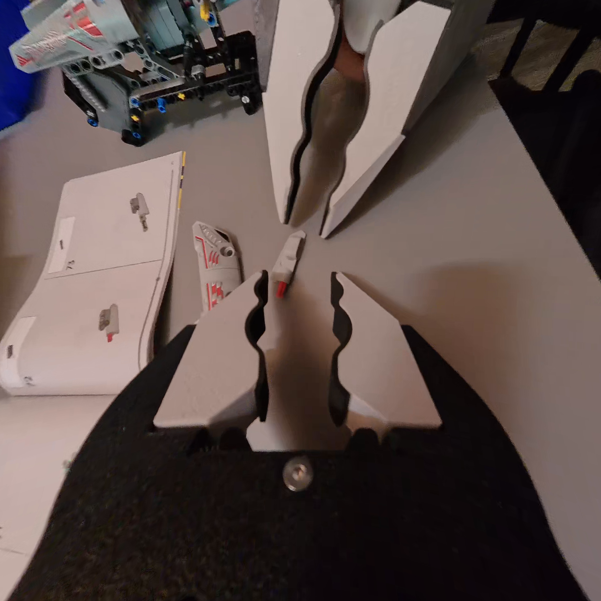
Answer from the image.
- Could you estimate how far the surface at <431, 545> is from the camera, in mm?
- ~41 mm
- What's the distance to the surface at <160, 160> from the camera position, in mm?
- ~218 mm
- Give me the range from the camera to the surface at <418, 122>. In mm, please.
- ~168 mm
- For the surface at <582, 115> and the surface at <496, 362>, which is farther from the camera?
- The surface at <582, 115>
- What distance separates the surface at <337, 428> from the camera, in mm?
- ~134 mm
